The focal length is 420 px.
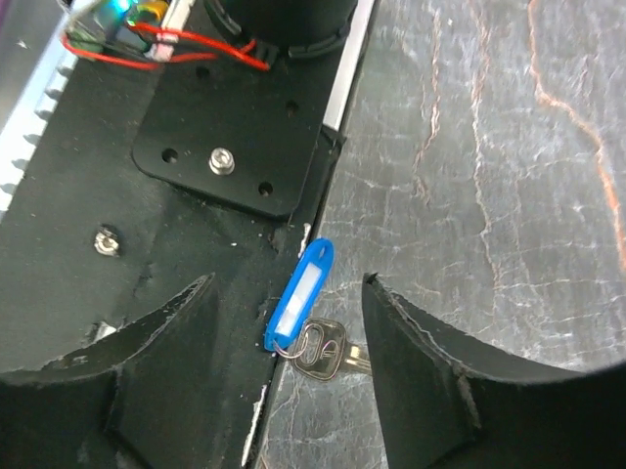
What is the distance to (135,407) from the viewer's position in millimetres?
73

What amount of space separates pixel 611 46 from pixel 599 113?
1.99 inches

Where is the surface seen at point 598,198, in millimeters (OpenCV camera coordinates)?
(154, -19, 235)

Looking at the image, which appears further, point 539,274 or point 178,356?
point 539,274

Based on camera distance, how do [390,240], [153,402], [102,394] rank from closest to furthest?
[102,394]
[153,402]
[390,240]

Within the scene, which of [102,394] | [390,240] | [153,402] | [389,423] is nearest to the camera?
[102,394]

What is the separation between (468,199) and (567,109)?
9.1 centimetres

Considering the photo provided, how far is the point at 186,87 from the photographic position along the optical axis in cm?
17.1

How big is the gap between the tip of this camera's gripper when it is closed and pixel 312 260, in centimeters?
2.2

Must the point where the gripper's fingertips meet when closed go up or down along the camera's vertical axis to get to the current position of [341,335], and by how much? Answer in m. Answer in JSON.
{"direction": "down", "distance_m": 0.025}

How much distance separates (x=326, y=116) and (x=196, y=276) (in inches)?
3.73

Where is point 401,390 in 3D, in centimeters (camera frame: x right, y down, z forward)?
(2.1, 3.7, 10.2)

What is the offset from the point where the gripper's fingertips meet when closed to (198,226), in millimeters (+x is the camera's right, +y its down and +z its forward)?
(-38, -21, 19)

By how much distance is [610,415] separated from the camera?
4.1 centimetres

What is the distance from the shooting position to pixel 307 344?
17.4 centimetres

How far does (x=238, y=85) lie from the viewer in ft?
0.583

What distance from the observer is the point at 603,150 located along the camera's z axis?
0.243 metres

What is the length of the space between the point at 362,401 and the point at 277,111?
0.127 metres

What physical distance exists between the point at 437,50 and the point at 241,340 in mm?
179

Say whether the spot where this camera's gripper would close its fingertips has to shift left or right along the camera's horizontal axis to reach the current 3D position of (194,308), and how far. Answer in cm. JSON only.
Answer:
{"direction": "left", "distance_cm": 2.5}

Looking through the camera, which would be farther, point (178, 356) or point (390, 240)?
point (390, 240)

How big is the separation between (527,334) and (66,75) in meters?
0.234

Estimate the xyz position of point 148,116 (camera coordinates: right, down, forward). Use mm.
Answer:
(-66, -47, 165)

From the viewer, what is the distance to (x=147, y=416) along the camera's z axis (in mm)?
79

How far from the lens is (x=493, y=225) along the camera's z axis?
212mm

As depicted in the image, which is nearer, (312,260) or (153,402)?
(153,402)

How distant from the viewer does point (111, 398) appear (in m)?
0.063
